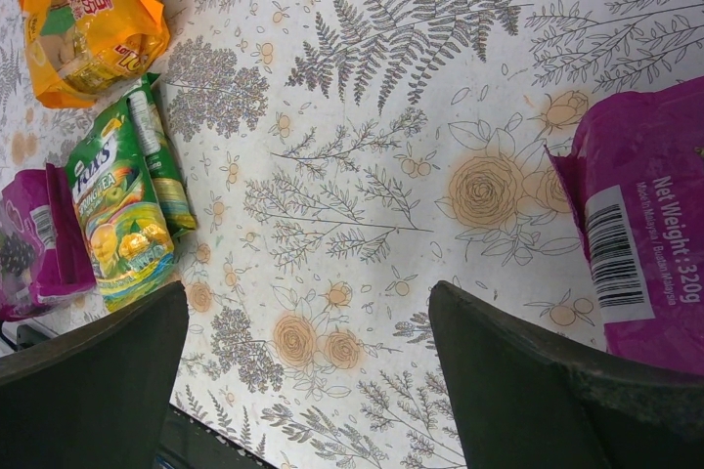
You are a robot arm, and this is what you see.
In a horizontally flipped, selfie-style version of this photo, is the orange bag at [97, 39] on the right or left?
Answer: right
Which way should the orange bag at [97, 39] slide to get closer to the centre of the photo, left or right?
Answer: right
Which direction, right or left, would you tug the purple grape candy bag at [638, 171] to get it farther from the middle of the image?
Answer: right
